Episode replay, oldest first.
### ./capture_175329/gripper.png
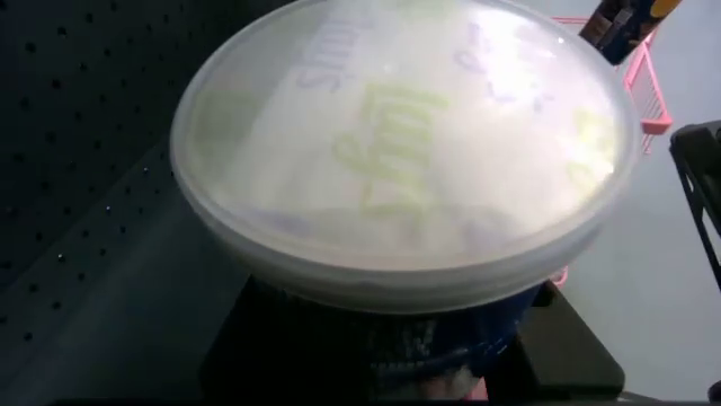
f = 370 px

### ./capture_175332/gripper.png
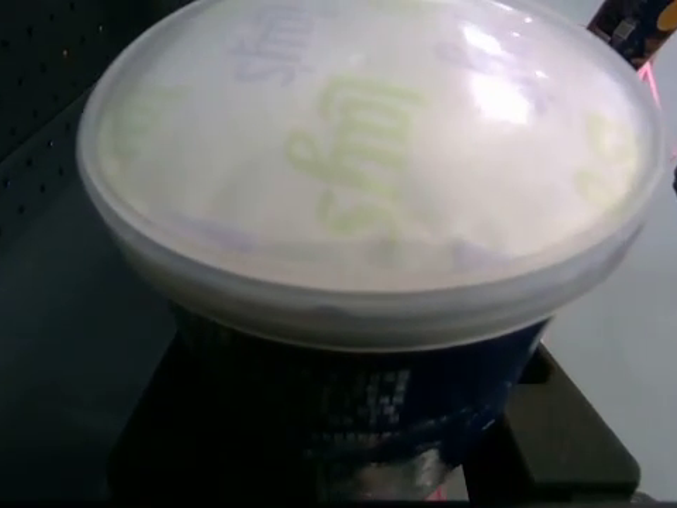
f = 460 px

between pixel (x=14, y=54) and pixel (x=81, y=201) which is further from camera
I think pixel (x=81, y=201).
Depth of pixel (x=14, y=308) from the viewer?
It's 27.6 centimeters away.
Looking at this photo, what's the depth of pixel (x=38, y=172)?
Around 33.5 centimeters.
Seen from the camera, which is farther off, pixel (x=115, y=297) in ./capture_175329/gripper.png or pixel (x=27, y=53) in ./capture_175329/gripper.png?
Pixel (x=115, y=297) in ./capture_175329/gripper.png, I'd say.
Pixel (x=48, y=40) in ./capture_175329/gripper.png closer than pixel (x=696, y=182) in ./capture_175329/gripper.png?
yes
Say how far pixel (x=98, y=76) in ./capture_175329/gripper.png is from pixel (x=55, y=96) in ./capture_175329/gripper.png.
It's about 3.5 centimeters.
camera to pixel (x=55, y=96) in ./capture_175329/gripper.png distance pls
Somewhere near 25.5 centimeters.
